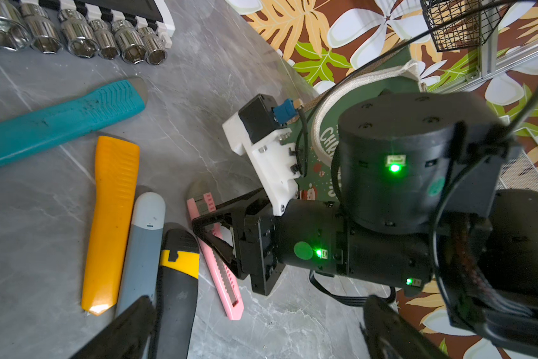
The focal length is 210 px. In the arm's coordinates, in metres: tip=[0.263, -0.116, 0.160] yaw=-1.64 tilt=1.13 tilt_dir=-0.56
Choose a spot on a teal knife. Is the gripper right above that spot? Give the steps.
Teal knife: at (34, 132)
Spot straight below the gripper: (140, 304)
Gap right in the picture ≈ -0.107 m
Gap up in the picture ≈ 0.111 m
Picture right, in the arm's axes = (cos(yaw), sin(yaw)) = (cos(-1.64), sin(-1.64)) = (-0.069, -0.998)
Picture up, in the arm's axes = (-sin(yaw), cos(yaw)) = (0.998, -0.069)
Move = gap right × picture right + gap up × picture up = -0.107 × (-0.069, -0.998) + 0.111 × (0.998, -0.069) = (0.118, 0.099) m
Goal = tip + move = (0.263, -0.116) + (0.118, 0.099) = (0.381, -0.017) m
Length of the move = √(0.118² + 0.099²) = 0.154 m
Lined up (within 0.02 m)? 0.154 ≥ 0.02, so no
